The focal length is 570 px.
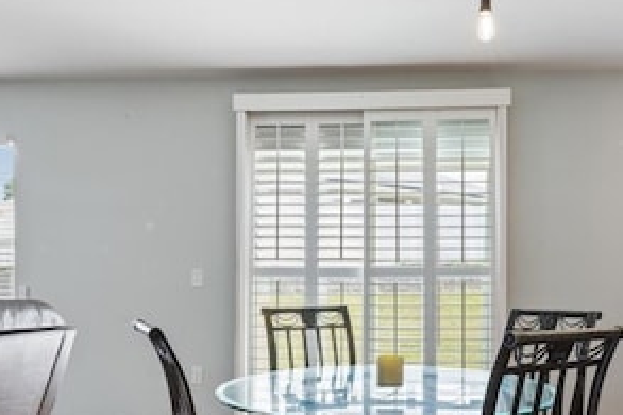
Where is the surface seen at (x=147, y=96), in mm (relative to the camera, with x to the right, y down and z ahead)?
(-1059, -691, 4103)

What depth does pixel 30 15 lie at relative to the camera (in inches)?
128

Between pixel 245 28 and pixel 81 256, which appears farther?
pixel 81 256

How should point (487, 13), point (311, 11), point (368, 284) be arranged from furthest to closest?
1. point (368, 284)
2. point (311, 11)
3. point (487, 13)

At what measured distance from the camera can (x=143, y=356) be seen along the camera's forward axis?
12.6 ft

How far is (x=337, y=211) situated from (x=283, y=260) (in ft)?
1.53

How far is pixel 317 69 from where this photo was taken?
383cm

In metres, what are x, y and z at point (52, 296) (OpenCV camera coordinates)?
(-1.73, 0.63, 3.99)

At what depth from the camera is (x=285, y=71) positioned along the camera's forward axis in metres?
3.89

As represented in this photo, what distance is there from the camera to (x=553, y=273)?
351cm

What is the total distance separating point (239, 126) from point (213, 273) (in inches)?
37.9

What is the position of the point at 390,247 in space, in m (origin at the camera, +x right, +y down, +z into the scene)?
(0.51, 0.27, 3.61)

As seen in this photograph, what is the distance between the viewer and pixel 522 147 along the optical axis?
3.64 meters

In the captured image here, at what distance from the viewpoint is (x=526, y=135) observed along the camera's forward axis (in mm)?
3654

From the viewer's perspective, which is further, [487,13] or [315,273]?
[315,273]

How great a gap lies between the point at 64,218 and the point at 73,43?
3.76 feet

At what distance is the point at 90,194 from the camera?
4075 mm

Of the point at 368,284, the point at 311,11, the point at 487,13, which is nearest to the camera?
the point at 487,13

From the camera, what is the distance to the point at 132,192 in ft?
13.2

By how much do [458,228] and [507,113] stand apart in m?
0.78

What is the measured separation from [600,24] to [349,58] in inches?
54.9

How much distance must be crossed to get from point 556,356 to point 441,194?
243cm
